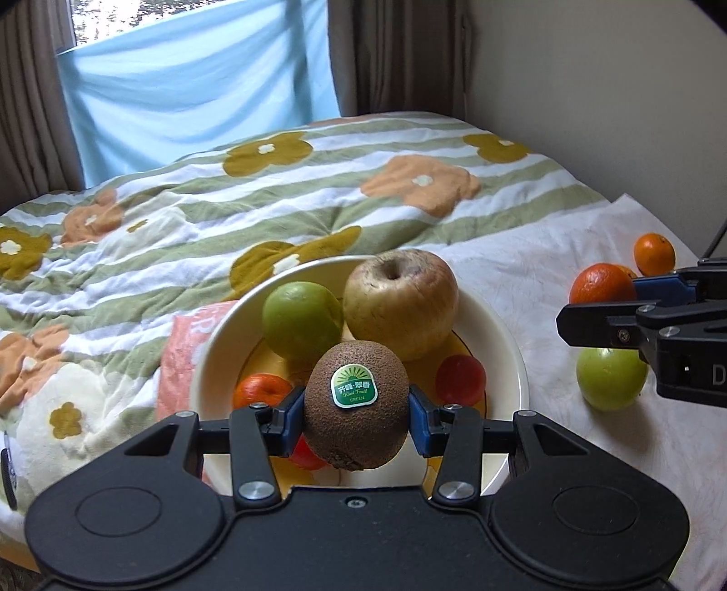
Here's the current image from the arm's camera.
Q: Tell me the distance between the camera and the surface at column 503, row 89. Measure in inches.
A: 39 inches
Q: Tell me the distance between the camera and the surface at column 298, row 277. Measure in inches.
A: 10 inches
Q: Tell me the distance between the camera and the surface at column 415, row 101. Measure in inches.
A: 48 inches
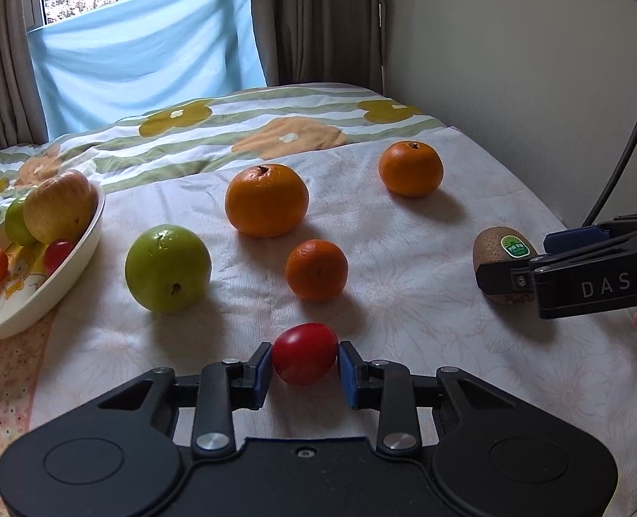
Q: Tell me the distance between the camera and the surface at column 74, row 157. Measure in inches.
A: 31 inches
Q: Tell me the distance between the camera and the surface at column 40, row 253. Measure in inches.
A: 9 inches
Q: Tell me the distance between the camera and the surface at column 526, row 322. Measure in inches.
A: 7 inches
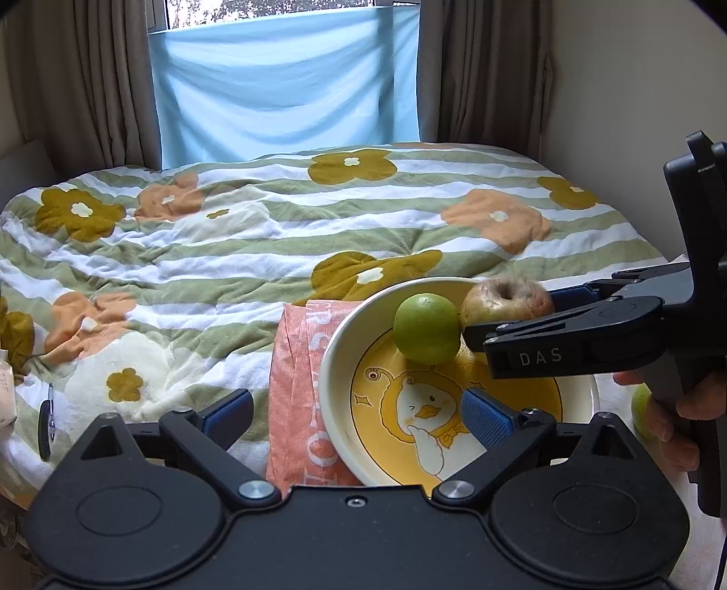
Q: Tell me the distance between the camera and the surface at column 295, row 66. Measure in inches.
A: 42 inches
Q: Tell me the distance between the camera and the surface at column 631, row 308. Measure in inches.
A: 5 inches
Q: Tell me the distance between the camera and the surface at column 206, row 114. Measure in inches.
A: 44 inches
